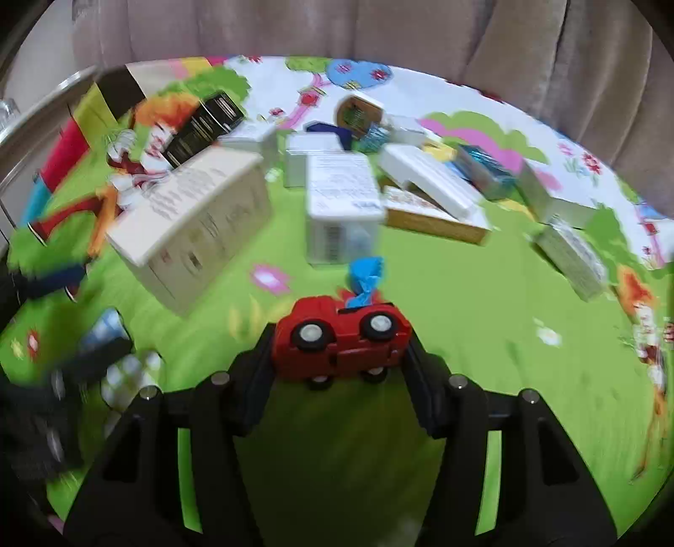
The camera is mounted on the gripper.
Locate a toy car with one point. Format: JSON
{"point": [341, 341]}
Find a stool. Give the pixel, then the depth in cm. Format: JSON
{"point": null, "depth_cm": null}
open gripper how much for the box at pixel (341, 197) (cm)? Format: JSON
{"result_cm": 3.9}
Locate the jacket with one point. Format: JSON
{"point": null}
